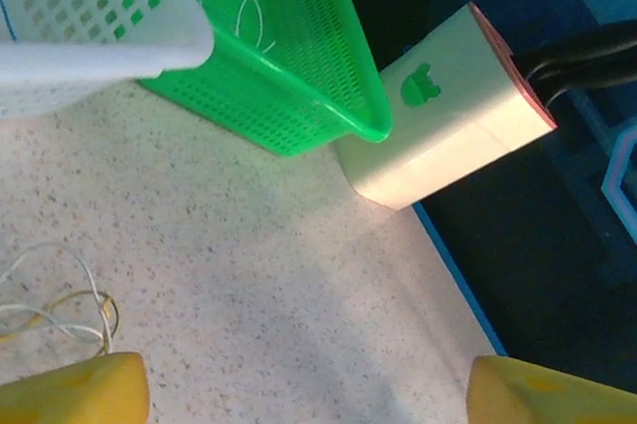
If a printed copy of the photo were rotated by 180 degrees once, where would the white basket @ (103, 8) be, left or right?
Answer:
right
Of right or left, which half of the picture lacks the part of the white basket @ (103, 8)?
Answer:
right
